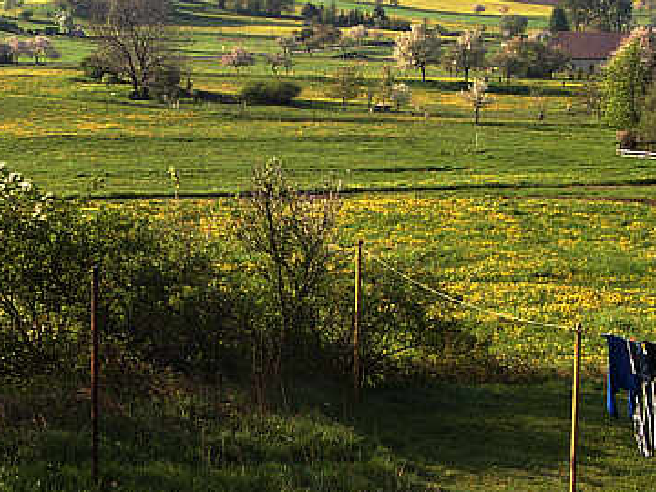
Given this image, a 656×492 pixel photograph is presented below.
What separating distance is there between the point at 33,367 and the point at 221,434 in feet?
8.91

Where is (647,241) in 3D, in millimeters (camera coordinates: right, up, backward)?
(10023, 140, -32465)

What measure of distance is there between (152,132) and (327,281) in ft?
171

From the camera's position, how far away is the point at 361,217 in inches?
1440

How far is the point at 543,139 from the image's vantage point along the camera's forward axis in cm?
7123

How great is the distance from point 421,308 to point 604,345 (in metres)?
5.18

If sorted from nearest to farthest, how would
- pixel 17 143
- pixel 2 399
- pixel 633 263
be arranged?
pixel 2 399
pixel 633 263
pixel 17 143

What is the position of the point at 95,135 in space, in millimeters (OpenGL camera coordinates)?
(-14295, 6780, -62400)

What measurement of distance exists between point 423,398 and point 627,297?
11.1 metres

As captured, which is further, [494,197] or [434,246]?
[494,197]

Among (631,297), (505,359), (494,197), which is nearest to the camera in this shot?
(505,359)

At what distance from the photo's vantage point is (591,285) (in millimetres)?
26264

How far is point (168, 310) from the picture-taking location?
536 inches

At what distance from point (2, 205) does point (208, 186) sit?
31771 millimetres

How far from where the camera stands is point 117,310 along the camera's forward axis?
13.4 m

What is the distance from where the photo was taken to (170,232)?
570 inches

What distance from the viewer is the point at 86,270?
13240mm

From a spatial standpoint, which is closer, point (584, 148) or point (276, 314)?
point (276, 314)

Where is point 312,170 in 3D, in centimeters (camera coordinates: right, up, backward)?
(-78, 377, -5097)

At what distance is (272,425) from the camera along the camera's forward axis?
12.2 metres

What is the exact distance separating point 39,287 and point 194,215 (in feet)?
12.7

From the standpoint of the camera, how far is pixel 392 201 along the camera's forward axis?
40984mm

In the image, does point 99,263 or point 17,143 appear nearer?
point 99,263
